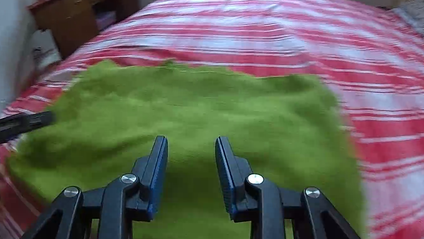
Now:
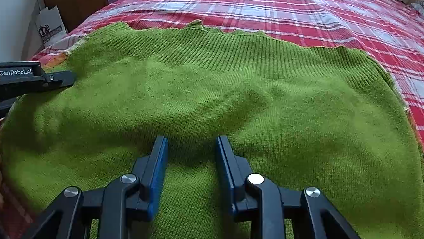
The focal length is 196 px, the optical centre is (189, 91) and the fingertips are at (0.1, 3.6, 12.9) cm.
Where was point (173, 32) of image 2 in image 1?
[150, 72]
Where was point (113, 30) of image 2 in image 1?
[99, 69]
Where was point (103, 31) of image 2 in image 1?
[91, 70]
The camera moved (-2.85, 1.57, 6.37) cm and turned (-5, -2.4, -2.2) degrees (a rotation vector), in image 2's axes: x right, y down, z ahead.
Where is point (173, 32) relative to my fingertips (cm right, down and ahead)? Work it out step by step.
Match in image 1: (150, 72)
Lens distortion: too large to triangulate
Estimated depth ~ 25.6 cm
Right of the camera ~ -2.1 cm
Down from the camera ~ -8.0 cm
From the fingertips = (right, down, depth) - fingertips = (-2.1, -8.0, 25.6) - (0.1, 3.6, 12.9) = (-2.2, -11.6, 12.7) cm
Between the fingers? no
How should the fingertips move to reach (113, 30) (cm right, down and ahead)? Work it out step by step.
Match in image 1: (99, 69)
Lens distortion: too large to triangulate
Estimated depth ~ 25.8 cm
Right of the camera ~ -10.9 cm
Down from the camera ~ -8.8 cm
From the fingertips = (right, down, depth) - fingertips = (-10.9, -8.8, 25.8) - (0.1, 3.6, 12.9) = (-11.0, -12.4, 12.9) cm
Between the fingers? no
